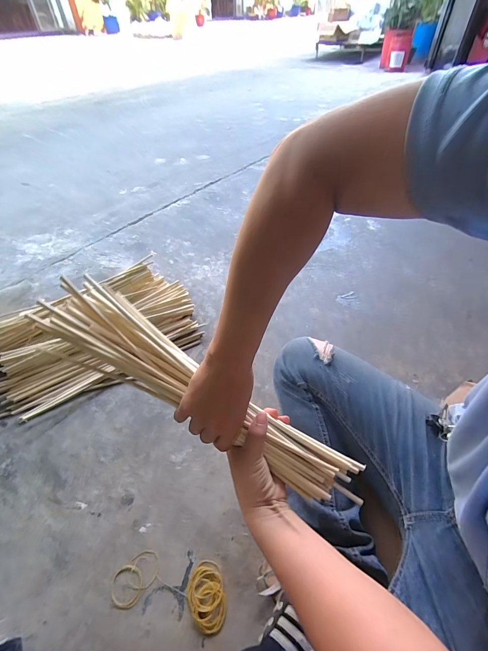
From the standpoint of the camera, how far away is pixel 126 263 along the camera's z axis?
1.06 m

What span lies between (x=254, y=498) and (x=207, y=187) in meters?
1.45

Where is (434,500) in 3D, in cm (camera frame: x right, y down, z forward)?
(26.1, 24.0, 40.5)

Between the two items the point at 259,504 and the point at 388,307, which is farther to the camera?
the point at 388,307

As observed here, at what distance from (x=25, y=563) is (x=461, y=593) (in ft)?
2.04

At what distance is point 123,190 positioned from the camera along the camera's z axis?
150.5 centimetres

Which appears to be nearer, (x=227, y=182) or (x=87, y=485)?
(x=87, y=485)

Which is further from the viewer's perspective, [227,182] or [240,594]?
[227,182]

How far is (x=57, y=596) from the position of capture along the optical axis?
1.496ft

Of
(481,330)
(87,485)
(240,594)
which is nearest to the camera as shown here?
(240,594)

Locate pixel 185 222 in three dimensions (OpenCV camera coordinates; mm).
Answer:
(-245, -436, 1251)

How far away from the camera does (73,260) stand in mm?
1084

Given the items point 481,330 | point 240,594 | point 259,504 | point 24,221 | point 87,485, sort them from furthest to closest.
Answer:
point 24,221 → point 481,330 → point 87,485 → point 240,594 → point 259,504

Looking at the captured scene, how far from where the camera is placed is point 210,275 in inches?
39.35

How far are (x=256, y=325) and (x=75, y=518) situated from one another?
49.9 cm

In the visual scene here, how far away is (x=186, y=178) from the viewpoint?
62.94 inches

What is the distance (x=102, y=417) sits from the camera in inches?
25.80

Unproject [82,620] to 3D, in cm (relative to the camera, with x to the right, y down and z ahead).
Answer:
(-23.6, 43.1, 43.5)

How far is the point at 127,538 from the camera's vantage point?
505 mm

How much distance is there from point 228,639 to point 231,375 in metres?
0.38

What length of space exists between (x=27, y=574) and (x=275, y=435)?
0.46 m

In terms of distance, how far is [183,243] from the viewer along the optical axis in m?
1.14

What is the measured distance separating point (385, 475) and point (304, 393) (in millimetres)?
172
